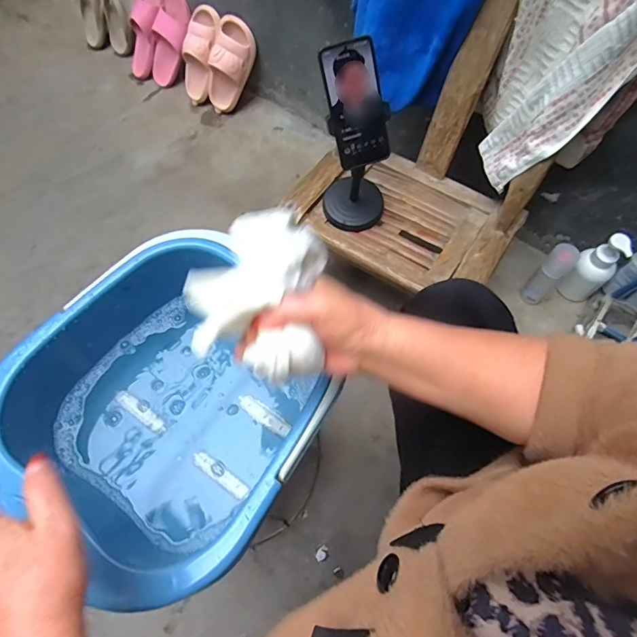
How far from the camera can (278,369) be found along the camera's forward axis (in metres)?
0.326

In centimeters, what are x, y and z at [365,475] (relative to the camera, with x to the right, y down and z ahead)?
(9.3, 31.1, 88.9)

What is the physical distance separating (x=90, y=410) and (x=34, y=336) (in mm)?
120

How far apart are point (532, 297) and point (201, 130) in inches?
39.57

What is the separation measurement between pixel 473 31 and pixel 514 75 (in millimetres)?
93

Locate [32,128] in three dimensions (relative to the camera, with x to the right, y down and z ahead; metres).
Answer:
(-0.862, -0.575, 1.348)

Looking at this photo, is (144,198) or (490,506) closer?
(490,506)

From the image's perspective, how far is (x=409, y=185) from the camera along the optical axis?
865mm

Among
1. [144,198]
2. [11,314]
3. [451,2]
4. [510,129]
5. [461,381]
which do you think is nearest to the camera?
[461,381]

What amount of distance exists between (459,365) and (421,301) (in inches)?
7.09

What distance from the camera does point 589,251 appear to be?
96.7 cm

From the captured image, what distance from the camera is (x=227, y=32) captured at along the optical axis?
1164 mm

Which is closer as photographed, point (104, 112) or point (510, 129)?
point (510, 129)

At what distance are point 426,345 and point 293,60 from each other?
42.22 inches

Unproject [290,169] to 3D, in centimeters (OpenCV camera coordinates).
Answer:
(-7.8, -42.2, 126.5)

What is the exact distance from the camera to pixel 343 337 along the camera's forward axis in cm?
34.4

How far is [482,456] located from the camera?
0.509 metres

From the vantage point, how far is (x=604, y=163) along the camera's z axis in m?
0.851

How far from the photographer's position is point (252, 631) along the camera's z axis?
2.470 feet

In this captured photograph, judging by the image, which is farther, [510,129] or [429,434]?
[510,129]

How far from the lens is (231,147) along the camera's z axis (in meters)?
1.269

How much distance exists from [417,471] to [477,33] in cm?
65.1

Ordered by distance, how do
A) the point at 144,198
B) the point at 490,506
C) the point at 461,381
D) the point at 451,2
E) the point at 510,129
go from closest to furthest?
the point at 490,506, the point at 461,381, the point at 451,2, the point at 510,129, the point at 144,198
